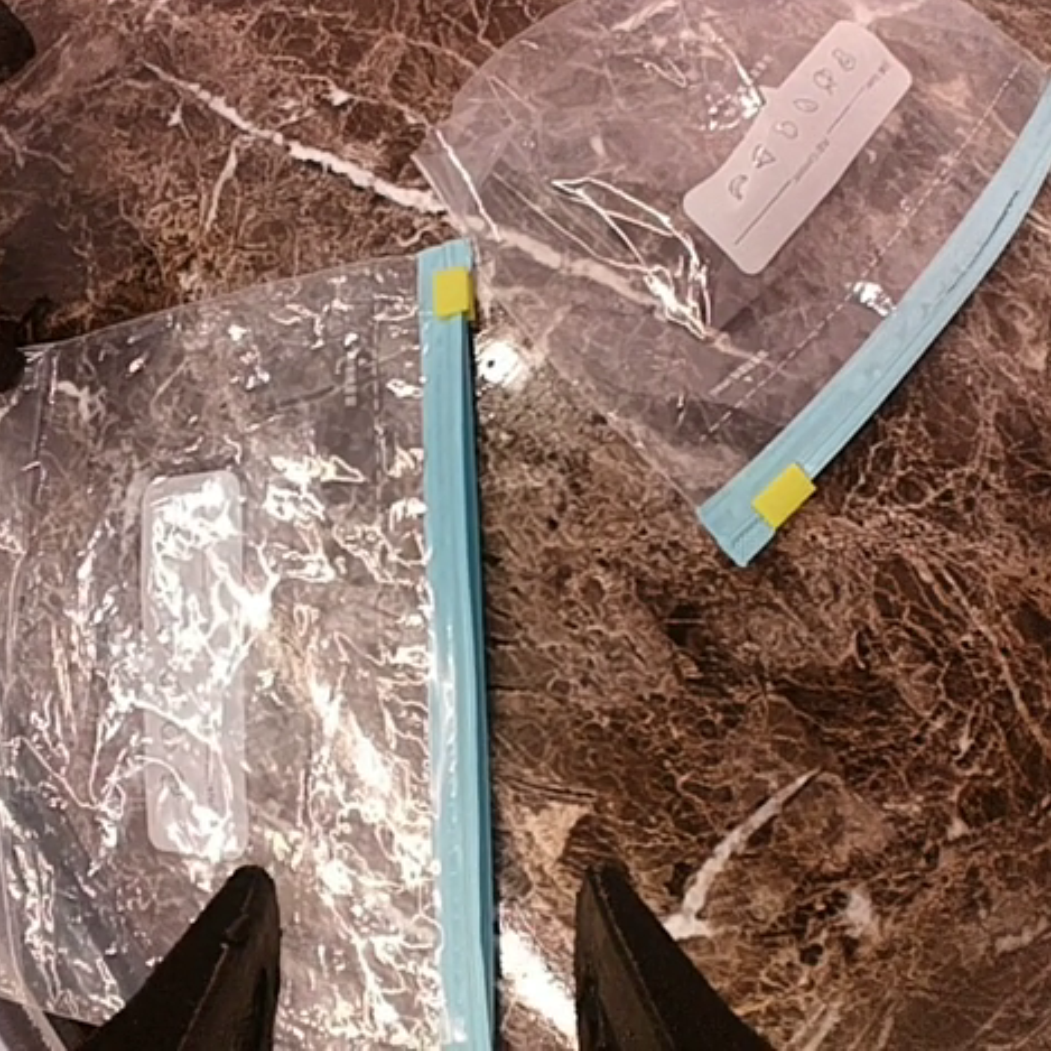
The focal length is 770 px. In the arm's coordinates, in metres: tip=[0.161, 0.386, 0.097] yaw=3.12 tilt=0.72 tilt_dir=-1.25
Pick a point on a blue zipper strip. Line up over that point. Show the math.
Blue zipper strip: pixel (877, 368)
Spot straight below the gripper: (530, 807)
Gap right in the picture ≈ 0.091 m
Gap up in the picture ≈ 0.100 m
Picture right, in the arm's axes = (cos(yaw), sin(yaw)) = (cos(3.12), sin(3.12)) = (-1.000, 0.022)
Picture up, in the arm's axes = (-sin(yaw), cos(yaw)) = (-0.022, -1.000)
Move = gap right · picture right + gap up · picture up = 0.091 · (-1.000, 0.022) + 0.100 · (-0.022, -1.000) = (-0.093, -0.098) m
New position = tip + move = (0.161, 0.386) + (-0.093, -0.098) = (0.068, 0.288) m
Length of the move = √((-0.093)² + (-0.098)²) = 0.135 m
Lined up before the move (within 0.02 m)? 0.135 ≥ 0.02, so no
